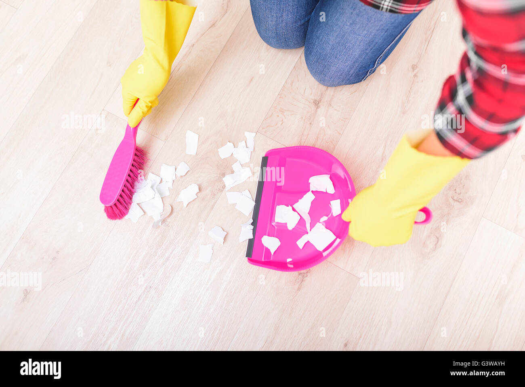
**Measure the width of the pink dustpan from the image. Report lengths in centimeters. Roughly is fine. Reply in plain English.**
23 centimeters or so.

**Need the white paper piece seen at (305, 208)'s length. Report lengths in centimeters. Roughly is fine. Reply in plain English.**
around 7 centimeters

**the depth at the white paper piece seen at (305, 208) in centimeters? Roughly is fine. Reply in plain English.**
About 88 centimeters from the camera.

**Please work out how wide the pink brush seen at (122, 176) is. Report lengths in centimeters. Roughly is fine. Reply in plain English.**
Best guess: 6 centimeters.

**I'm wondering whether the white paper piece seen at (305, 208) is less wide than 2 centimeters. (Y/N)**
N

